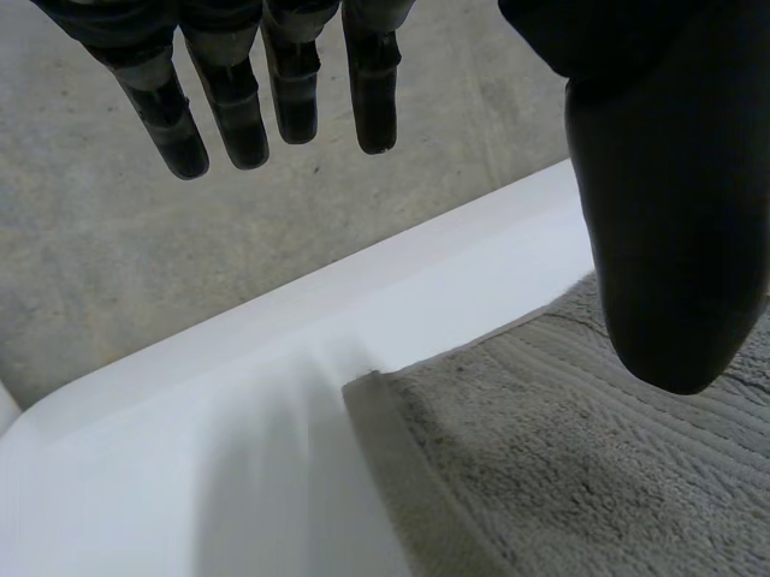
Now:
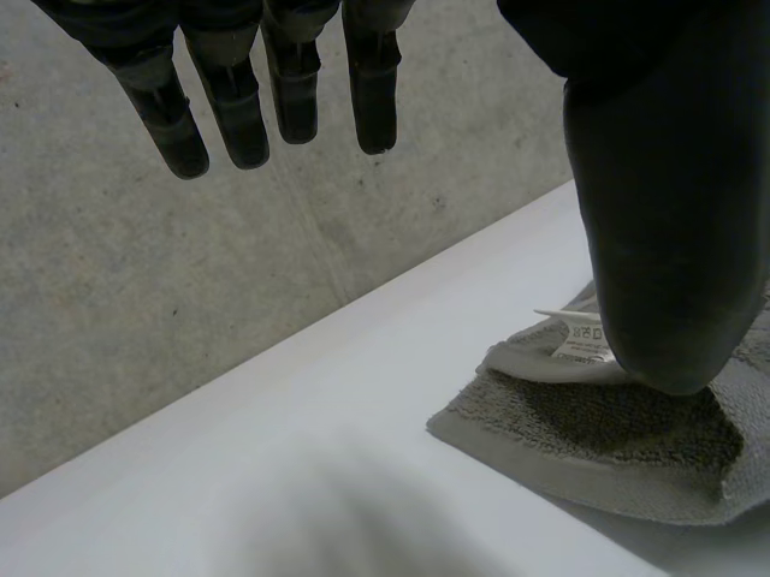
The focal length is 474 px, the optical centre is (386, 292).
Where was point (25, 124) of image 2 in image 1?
out of view
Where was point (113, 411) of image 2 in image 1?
[245, 276]
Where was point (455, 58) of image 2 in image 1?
out of view
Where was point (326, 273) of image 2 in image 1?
[482, 147]
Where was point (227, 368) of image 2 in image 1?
[367, 244]
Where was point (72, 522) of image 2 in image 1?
[226, 375]
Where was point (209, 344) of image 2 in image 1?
[350, 213]
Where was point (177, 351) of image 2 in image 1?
[315, 217]
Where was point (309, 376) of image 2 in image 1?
[488, 248]
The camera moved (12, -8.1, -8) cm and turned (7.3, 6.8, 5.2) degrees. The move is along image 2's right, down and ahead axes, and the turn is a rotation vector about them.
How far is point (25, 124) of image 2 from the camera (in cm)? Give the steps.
Same point in image 1: out of view, so can't triangulate
Depth: about 50.7 cm
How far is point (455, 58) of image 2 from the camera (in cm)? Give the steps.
Same point in image 1: out of view, so can't triangulate
Depth: about 75.8 cm
